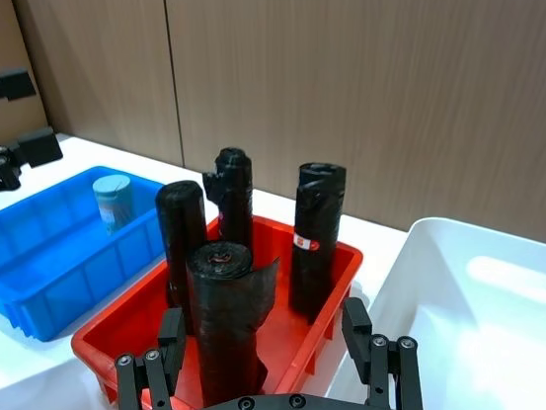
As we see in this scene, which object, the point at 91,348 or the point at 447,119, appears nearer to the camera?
the point at 91,348

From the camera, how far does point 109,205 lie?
19.88 inches

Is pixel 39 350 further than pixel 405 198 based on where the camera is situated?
No

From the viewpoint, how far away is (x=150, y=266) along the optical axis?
49.9 centimetres

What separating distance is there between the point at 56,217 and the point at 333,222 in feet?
1.291

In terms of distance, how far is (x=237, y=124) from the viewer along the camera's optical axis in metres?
0.631

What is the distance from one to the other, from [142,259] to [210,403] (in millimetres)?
225

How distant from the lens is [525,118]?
0.435m

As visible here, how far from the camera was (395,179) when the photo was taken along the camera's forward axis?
54.5 centimetres

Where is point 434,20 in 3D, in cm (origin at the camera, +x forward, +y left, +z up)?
(43.2, -18.0, 20.6)

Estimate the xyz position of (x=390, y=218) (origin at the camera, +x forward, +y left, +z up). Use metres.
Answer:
(0.579, -0.172, -0.020)

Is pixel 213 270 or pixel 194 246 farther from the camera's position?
pixel 194 246

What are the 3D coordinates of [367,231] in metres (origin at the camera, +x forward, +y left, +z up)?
(0.576, -0.138, -0.039)

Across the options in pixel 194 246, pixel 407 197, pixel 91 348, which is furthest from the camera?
pixel 407 197

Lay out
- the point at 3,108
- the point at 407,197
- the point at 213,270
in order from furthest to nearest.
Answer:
the point at 3,108 → the point at 407,197 → the point at 213,270

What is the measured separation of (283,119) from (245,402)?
20.08 inches

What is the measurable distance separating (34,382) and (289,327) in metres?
0.252

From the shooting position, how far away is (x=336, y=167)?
0.379 metres

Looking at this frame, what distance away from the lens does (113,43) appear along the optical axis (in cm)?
67.8

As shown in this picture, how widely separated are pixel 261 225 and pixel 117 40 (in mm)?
462

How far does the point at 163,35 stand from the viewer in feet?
2.031

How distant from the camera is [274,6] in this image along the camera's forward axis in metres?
0.511

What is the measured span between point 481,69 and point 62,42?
737 mm
